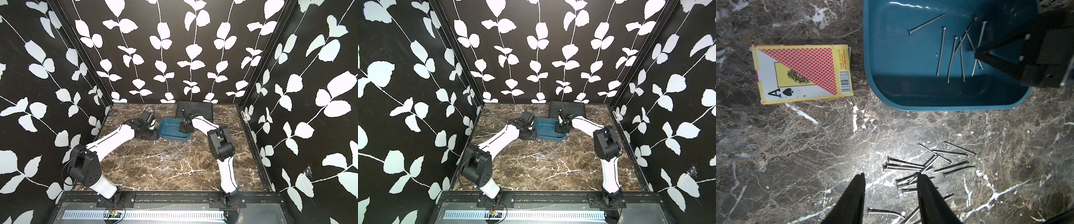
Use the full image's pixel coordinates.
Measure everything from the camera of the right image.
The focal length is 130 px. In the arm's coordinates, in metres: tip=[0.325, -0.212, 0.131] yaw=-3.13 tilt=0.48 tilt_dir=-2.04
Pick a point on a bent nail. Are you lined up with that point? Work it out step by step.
Bent nail: at (884, 212)
Where the gripper would land: (875, 138)
Offset right in the image ≈ 0.015 m
Offset up in the image ≈ -0.123 m
Image right, in the arm's axes = (cos(yaw), sin(yaw)) = (cos(-3.13), sin(-3.13)) = (-1.000, -0.012)
Image up, in the arm's axes = (-sin(yaw), cos(yaw)) = (0.012, -1.000)
Move = offset right × image right + offset up × image up = 0.015 × (-1.000, -0.012) + (-0.123) × (0.012, -1.000) = (-0.016, 0.123) m
Goal = tip + move = (0.325, -0.212) + (-0.016, 0.123) = (0.309, -0.089) m
Distance to move = √((-0.016)² + 0.123²) = 0.124 m
Lined up (within 0.02 m)? 0.124 ≥ 0.02, so no
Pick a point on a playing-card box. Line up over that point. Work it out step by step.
Playing-card box: at (801, 72)
Where the gripper would land: (875, 138)
Offset right in the image ≈ -0.095 m
Offset up in the image ≈ 0.092 m
Image right, in the arm's axes = (cos(yaw), sin(yaw)) = (cos(-3.13), sin(-3.13)) = (-1.000, -0.012)
Image up, in the arm's axes = (-sin(yaw), cos(yaw)) = (0.012, -1.000)
Move = offset right × image right + offset up × image up = -0.095 × (-1.000, -0.012) + 0.092 × (0.012, -1.000) = (0.096, -0.091) m
Goal = tip + move = (0.325, -0.212) + (0.096, -0.091) = (0.421, -0.303) m
Distance to move = √(0.096² + (-0.091)²) = 0.132 m
Lined up before the move (within 0.02 m)? 0.132 ≥ 0.02, so no
